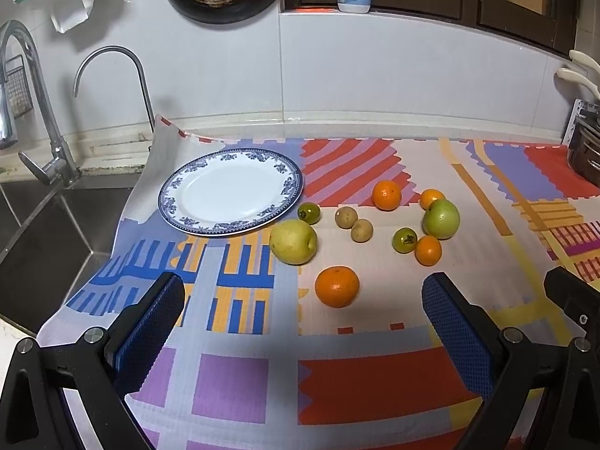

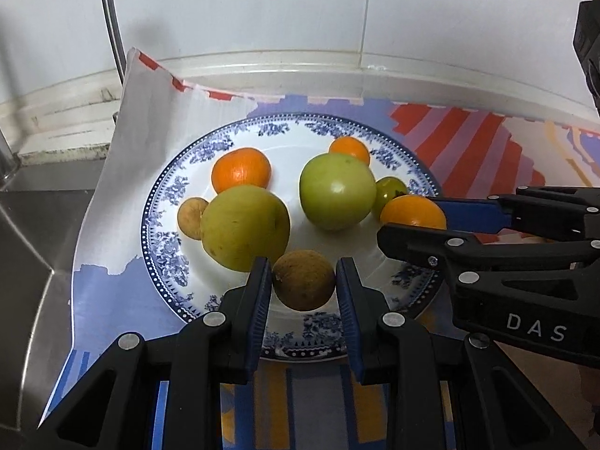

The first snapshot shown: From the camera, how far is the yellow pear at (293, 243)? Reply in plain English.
The range from the camera to the yellow pear at (293, 243) is 11 inches.

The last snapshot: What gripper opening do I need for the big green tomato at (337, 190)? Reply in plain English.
Edge to edge, the big green tomato at (337, 190) spans 2 inches.

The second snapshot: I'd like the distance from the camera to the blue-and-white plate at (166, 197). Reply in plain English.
The range from the camera to the blue-and-white plate at (166, 197) is 8 inches.

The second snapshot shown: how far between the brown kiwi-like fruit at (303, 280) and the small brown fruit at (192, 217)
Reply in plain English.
The estimated distance from the small brown fruit at (192, 217) to the brown kiwi-like fruit at (303, 280) is 4 inches.

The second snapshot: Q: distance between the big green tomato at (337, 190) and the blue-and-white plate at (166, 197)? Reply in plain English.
A string stretched from the big green tomato at (337, 190) to the blue-and-white plate at (166, 197) would measure 5 inches.

